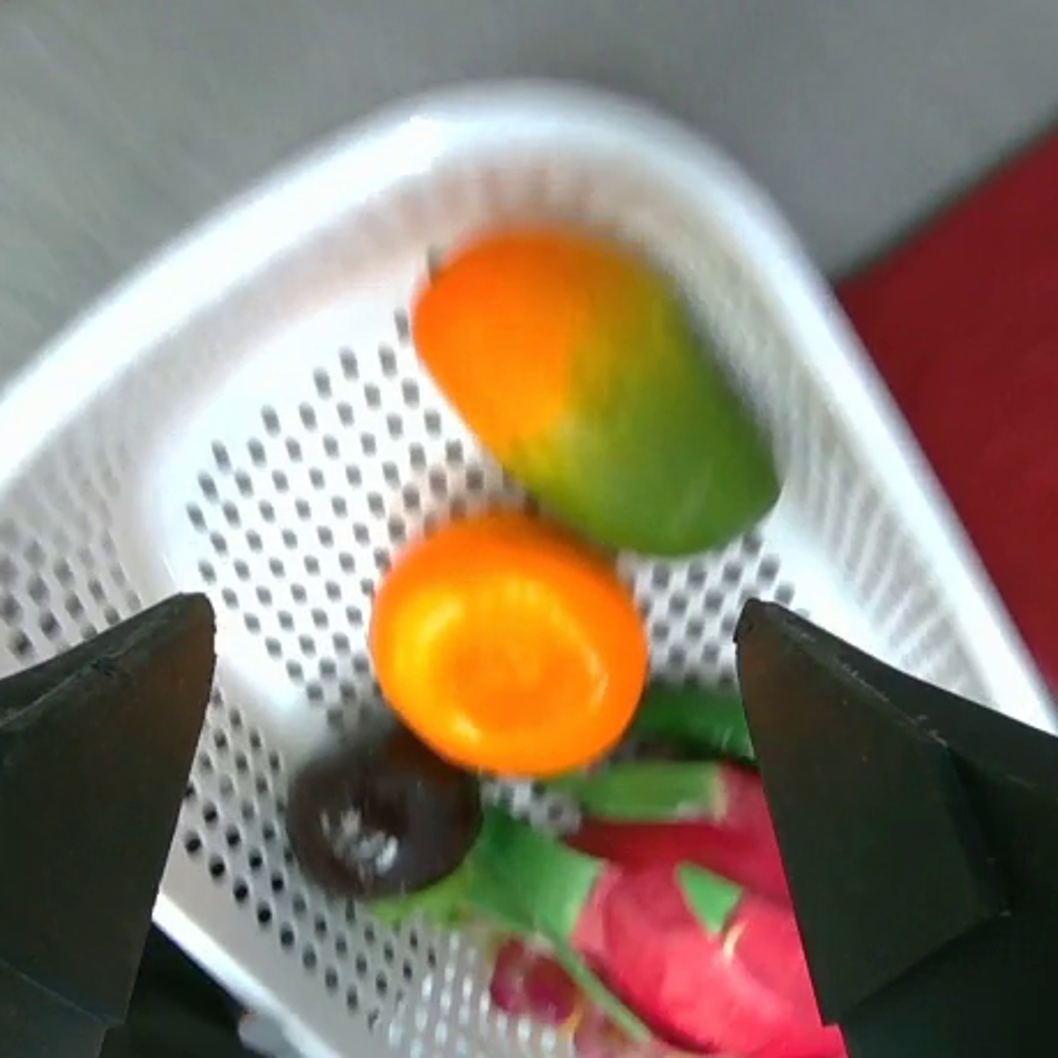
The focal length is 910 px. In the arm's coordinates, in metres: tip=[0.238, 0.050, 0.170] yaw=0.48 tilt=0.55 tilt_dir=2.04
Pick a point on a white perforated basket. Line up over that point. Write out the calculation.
White perforated basket: pixel (236, 436)
Where the gripper would land: (476, 455)
Error right in the picture ~ -0.078 m
Error up in the picture ~ -0.007 m, ignoring height (the point only appears above the landing spot because of the viewpoint)
Picture right, in the arm's axes = (cos(yaw), sin(yaw)) = (cos(0.48), sin(0.48)) = (0.887, 0.462)
Picture up, in the arm's axes = (-sin(yaw), cos(yaw)) = (-0.462, 0.887)
Move = error right * picture right + error up * picture up = -0.078 * (0.887, 0.462) + (-0.007) * (-0.462, 0.887) = (-0.066, -0.042) m
Goal = tip + move = (0.238, 0.050) + (-0.066, -0.042) = (0.172, 0.008) m
Distance to move = sqrt((-0.066)**2 + (-0.042)**2) = 0.078 m
Lined up to begin with (within 0.02 m)? 0.078 >= 0.02, so no
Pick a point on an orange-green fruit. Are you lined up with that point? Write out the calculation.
Orange-green fruit: pixel (558, 344)
Where the gripper would land: (476, 455)
Error right in the picture ~ 0.020 m
Error up in the picture ~ 0.032 m
Picture right, in the arm's axes = (cos(yaw), sin(yaw)) = (cos(0.48), sin(0.48)) = (0.887, 0.462)
Picture up, in the arm's axes = (-sin(yaw), cos(yaw)) = (-0.462, 0.887)
Move = error right * picture right + error up * picture up = 0.020 * (0.887, 0.462) + 0.032 * (-0.462, 0.887) = (0.003, 0.038) m
Goal = tip + move = (0.238, 0.050) + (0.003, 0.038) = (0.241, 0.088) m
Distance to move = sqrt(0.003**2 + 0.038**2) = 0.038 m
Lined up (within 0.02 m)? 0.038 >= 0.02, so no
